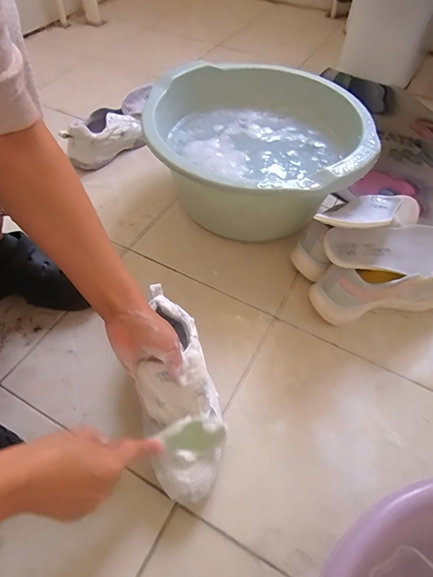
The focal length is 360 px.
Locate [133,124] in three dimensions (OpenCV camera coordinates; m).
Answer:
(-0.193, -0.383, 0.830)

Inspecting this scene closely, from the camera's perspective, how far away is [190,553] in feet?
1.32

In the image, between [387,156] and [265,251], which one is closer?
[265,251]

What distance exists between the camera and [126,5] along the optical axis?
159.7cm

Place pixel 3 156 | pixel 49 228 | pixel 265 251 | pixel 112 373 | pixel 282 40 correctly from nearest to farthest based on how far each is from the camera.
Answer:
pixel 3 156
pixel 49 228
pixel 112 373
pixel 265 251
pixel 282 40

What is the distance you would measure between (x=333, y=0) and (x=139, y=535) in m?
1.76

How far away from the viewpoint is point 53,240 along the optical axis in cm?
35.7

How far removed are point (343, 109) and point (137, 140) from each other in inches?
17.98

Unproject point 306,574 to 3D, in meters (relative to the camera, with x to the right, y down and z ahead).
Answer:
(0.099, 0.315, 0.393)

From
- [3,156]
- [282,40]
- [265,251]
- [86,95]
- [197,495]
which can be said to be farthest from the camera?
[282,40]

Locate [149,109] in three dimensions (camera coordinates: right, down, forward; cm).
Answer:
(-11.7, -31.2, 62.2)

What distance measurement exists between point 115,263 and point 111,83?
119.5cm

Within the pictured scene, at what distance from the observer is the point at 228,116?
739 mm

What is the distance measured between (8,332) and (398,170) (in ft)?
2.80

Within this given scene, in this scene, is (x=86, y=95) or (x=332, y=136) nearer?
(x=332, y=136)

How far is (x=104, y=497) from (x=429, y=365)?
1.585 feet

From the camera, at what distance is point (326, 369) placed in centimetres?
53.6

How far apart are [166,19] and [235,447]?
5.984ft

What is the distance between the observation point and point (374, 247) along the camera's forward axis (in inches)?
20.46

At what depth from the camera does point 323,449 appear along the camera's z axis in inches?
18.61

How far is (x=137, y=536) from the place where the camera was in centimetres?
41.0

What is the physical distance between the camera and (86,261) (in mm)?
367

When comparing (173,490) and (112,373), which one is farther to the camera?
(112,373)
